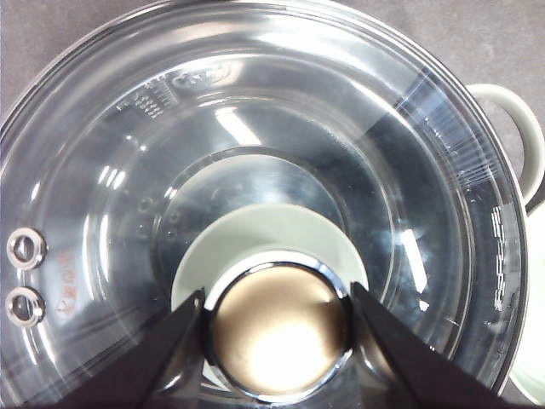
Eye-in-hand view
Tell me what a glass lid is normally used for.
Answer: It is normally used to cover a pot or pan while letting you see the food cooking inside.
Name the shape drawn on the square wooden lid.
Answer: The lid is round and clear, not square and wooden.
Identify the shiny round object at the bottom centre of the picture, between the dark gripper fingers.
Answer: It is the knob of a lid, with a shiny metallic top.
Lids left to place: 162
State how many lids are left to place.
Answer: 162 lids
Quick check: how far is the surface at x=190, y=48 from the lid knob at pixel x=277, y=333?
Answer: Around 12.5 cm.
